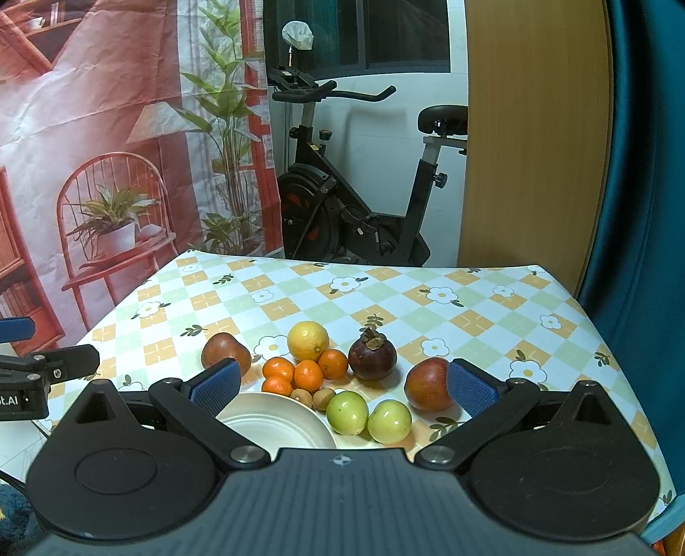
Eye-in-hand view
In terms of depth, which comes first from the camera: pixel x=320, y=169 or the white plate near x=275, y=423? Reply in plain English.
The white plate near x=275, y=423 is closest.
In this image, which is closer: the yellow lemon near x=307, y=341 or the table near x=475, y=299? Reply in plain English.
The yellow lemon is in front.
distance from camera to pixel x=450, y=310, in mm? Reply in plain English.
Maybe 519 millimeters.
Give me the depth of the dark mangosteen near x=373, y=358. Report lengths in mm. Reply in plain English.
It's roughly 373 millimeters from the lens.
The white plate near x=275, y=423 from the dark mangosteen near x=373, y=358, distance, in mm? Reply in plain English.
Around 137 millimeters.
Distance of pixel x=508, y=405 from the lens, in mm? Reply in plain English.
Around 73 millimeters.
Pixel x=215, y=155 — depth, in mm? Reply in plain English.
Somewhere near 1094 millimeters.
